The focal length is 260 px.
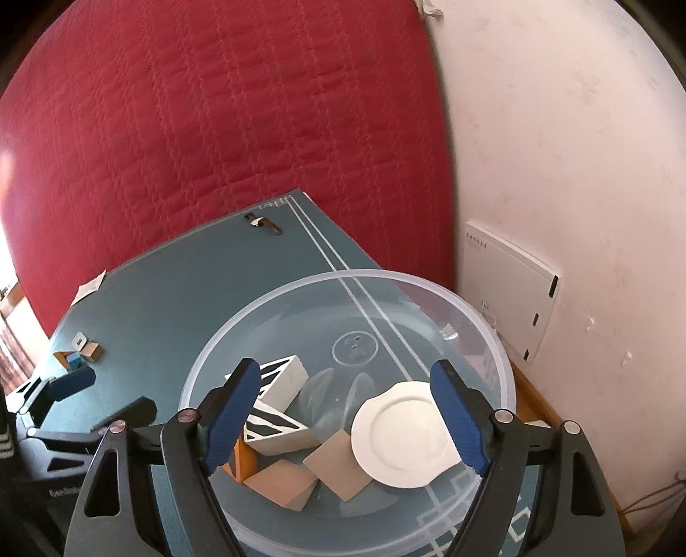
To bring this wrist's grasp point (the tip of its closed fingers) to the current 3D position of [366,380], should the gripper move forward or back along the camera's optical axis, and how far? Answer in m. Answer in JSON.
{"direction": "forward", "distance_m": 0.059}

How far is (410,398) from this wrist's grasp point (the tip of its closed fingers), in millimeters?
53

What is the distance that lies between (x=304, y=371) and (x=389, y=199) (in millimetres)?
686

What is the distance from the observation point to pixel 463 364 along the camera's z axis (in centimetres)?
17.5

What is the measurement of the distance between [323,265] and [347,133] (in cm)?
49.6

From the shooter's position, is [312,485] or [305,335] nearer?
[312,485]

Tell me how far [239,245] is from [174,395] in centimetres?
30.7

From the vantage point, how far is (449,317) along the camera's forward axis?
196 mm

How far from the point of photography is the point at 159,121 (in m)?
0.456

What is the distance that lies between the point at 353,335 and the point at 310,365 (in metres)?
0.046

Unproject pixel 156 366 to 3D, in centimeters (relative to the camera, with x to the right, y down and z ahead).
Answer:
(-21.0, 8.6, 23.5)

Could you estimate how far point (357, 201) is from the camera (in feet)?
2.430

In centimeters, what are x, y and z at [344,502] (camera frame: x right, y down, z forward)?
(0.1, 12.7, 12.0)

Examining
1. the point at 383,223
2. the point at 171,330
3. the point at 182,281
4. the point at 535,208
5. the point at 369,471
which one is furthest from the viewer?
the point at 383,223

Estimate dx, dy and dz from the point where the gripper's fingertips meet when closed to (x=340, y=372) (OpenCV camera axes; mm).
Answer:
(-3, 27, 68)

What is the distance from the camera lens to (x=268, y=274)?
343mm

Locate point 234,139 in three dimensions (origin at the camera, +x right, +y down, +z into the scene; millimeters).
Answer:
(-278, -383, 555)

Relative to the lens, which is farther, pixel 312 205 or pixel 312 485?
pixel 312 205

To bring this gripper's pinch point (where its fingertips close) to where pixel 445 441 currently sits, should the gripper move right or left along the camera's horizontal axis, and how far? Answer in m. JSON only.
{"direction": "right", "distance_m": 0.056}

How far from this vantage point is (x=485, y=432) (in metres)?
0.062

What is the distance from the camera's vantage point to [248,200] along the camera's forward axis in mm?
647

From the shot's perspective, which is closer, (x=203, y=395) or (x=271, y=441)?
(x=271, y=441)

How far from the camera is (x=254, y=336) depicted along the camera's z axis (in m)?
0.225

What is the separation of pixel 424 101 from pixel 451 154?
0.216 metres

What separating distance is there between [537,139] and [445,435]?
0.673 meters

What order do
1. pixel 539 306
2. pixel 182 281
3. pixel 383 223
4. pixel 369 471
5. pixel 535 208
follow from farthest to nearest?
pixel 383 223 → pixel 539 306 → pixel 535 208 → pixel 182 281 → pixel 369 471

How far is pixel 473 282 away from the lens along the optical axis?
90.4 centimetres
